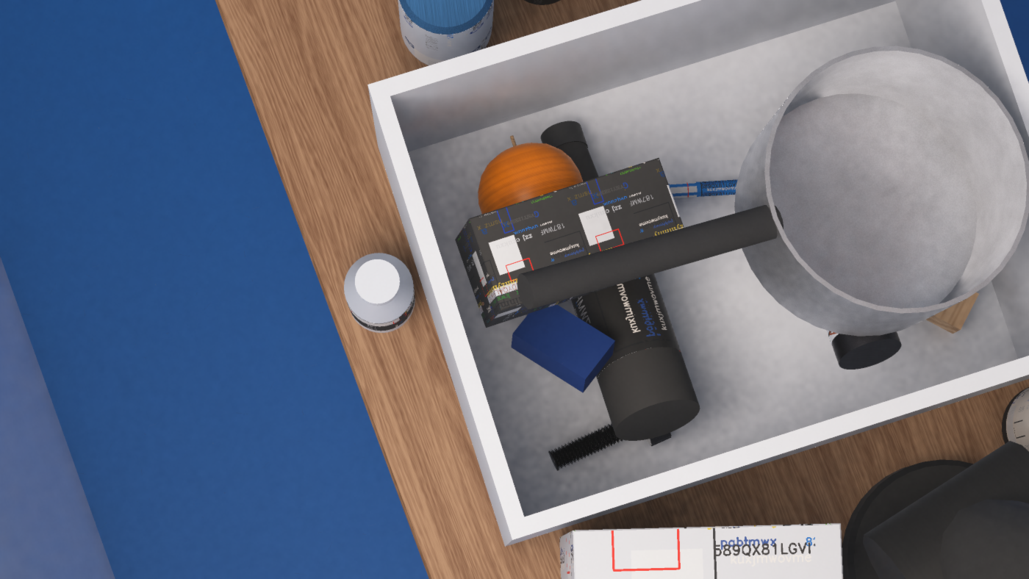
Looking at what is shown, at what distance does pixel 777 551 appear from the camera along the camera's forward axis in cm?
159.0

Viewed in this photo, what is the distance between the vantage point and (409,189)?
1.59m

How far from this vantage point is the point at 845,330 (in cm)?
162.8

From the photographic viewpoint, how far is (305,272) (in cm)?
267.8

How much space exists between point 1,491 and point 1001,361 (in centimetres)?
84.0

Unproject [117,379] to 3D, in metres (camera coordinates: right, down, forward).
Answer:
(-0.416, 0.094, 2.660)

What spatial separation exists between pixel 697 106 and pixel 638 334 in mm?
208

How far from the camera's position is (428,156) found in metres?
1.81

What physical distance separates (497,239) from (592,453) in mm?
218

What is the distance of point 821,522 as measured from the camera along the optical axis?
179.4 centimetres

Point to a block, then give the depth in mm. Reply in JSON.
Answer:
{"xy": [563, 345], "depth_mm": 1683}

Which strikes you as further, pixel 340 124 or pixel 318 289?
pixel 318 289

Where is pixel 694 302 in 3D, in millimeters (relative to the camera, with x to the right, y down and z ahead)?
(128, 9, 1807)

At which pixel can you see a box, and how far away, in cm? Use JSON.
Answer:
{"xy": [561, 232], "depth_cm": 163.0}

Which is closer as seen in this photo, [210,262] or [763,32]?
[763,32]

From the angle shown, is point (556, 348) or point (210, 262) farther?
point (210, 262)

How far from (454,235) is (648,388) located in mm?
208

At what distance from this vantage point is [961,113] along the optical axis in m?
1.63

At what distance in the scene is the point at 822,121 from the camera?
1665mm
